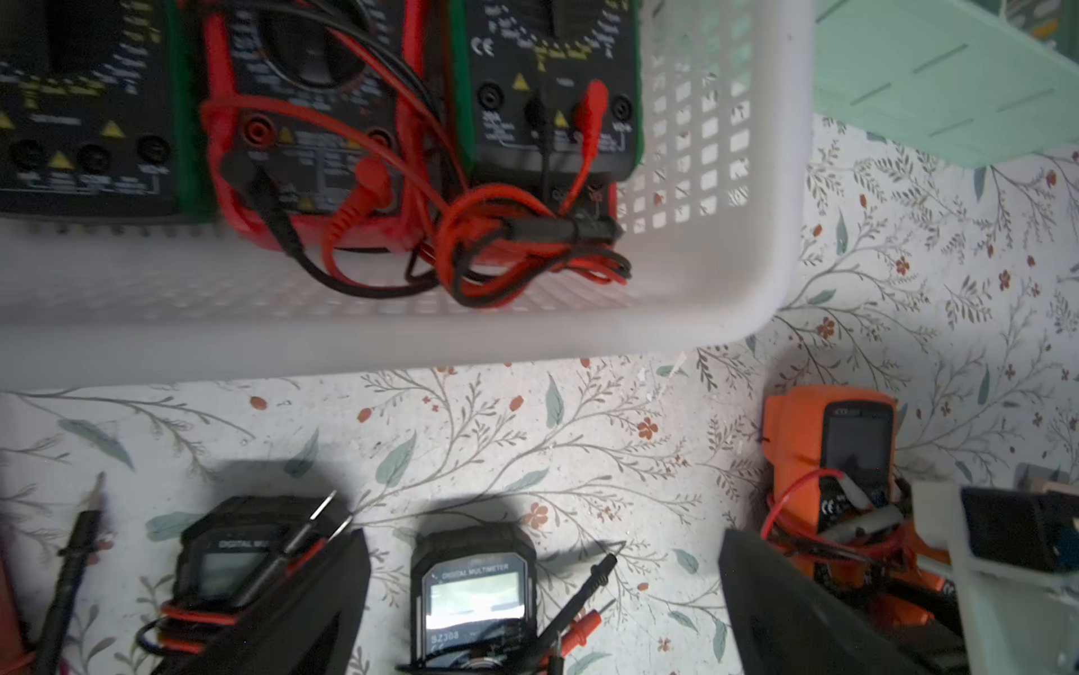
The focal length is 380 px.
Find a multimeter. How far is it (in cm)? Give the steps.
Position in the image: (474, 568)
Endpoints: (412, 596), (536, 596)
Apparent span = 536 - 412 = 124 px
Real span ≈ 6.3 cm
Depth = focal length × real span / apparent span = 380 × 6.3 / 124 = 19.3 cm
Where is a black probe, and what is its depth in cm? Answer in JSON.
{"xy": [271, 568], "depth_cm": 15.9}
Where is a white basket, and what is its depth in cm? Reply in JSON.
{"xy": [732, 45], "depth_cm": 15.3}
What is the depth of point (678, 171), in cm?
18.0
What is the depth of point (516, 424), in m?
0.224
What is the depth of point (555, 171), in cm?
15.2
